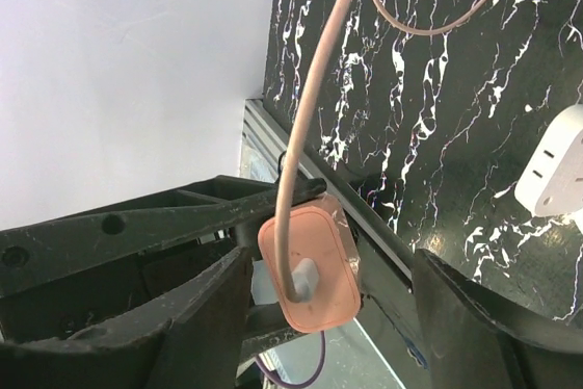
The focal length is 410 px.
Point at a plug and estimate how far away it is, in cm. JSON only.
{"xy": [309, 270], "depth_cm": 13.7}
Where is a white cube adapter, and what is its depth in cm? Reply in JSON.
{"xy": [577, 158], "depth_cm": 21.6}
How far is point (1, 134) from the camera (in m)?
0.615
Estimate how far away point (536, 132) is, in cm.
31.0
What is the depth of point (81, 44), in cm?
59.9
